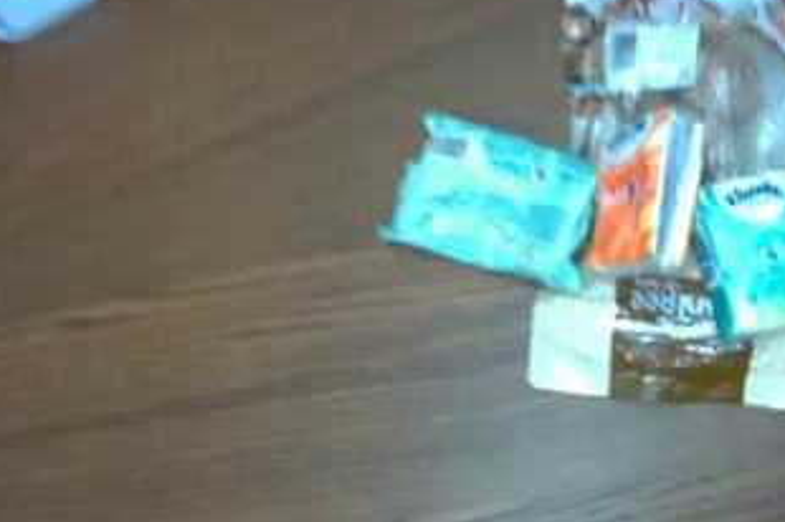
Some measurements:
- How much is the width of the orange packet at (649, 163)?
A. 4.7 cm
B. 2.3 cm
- A
